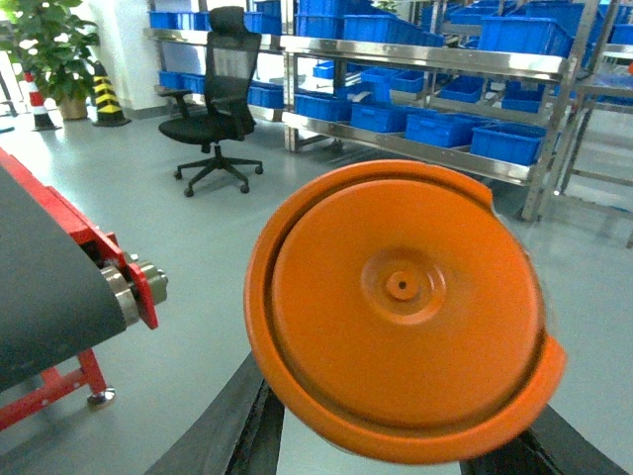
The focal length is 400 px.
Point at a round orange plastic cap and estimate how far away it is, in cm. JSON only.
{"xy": [402, 308], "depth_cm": 6.6}
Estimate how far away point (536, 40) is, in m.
1.92
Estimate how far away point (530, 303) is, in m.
0.07
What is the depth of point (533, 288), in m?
0.07
